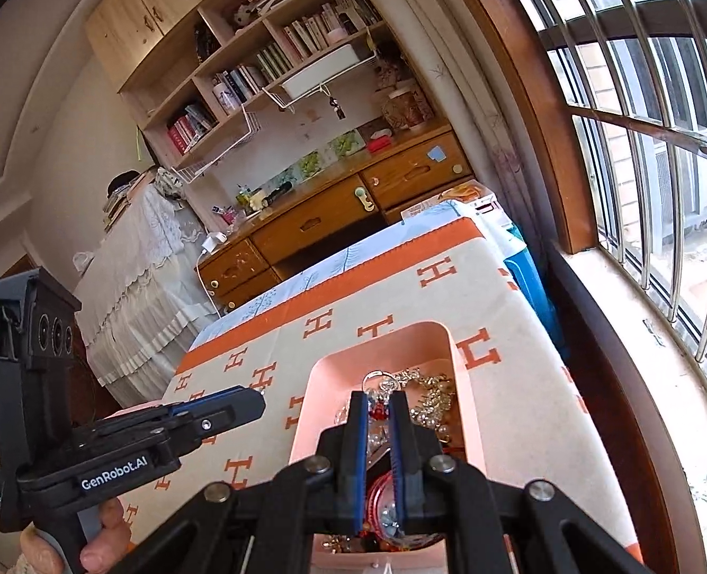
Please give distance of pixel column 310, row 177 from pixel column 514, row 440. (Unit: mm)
approximately 1531 mm
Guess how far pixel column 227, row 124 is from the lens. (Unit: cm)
approximately 125 cm
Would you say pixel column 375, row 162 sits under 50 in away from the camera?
yes
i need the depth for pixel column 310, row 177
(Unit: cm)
approximately 153 cm
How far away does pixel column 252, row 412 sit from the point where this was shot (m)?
approximately 0.17 m
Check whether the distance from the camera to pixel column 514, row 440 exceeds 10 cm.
yes
